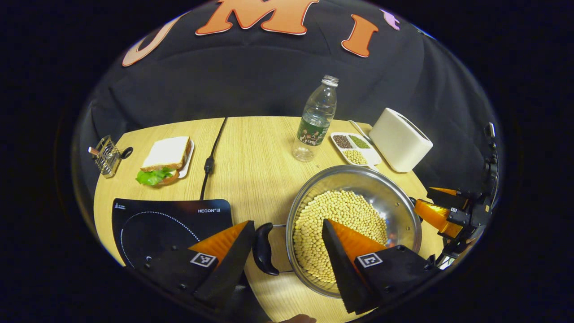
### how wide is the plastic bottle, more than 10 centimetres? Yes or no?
No

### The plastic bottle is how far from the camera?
27.1 centimetres

